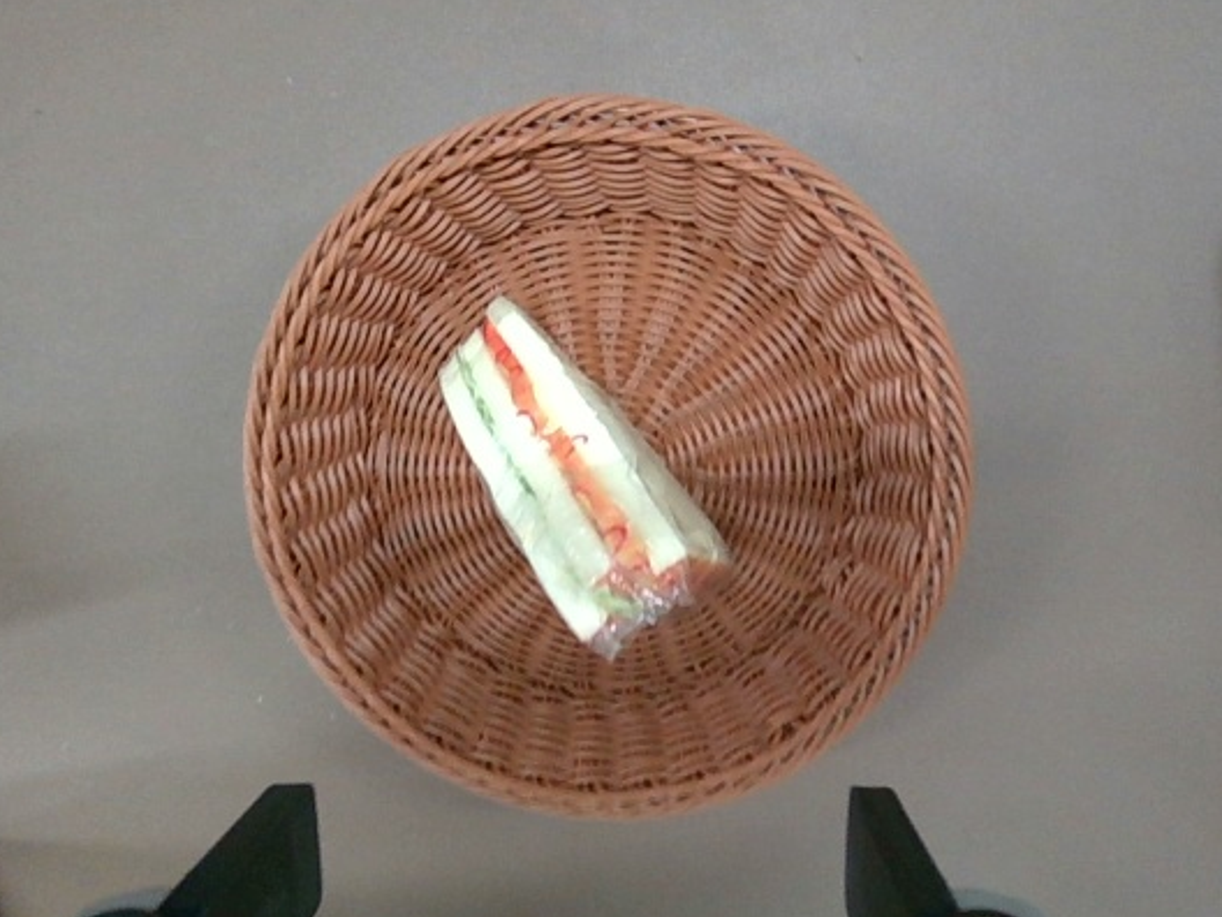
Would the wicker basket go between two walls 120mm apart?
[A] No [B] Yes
[A] No
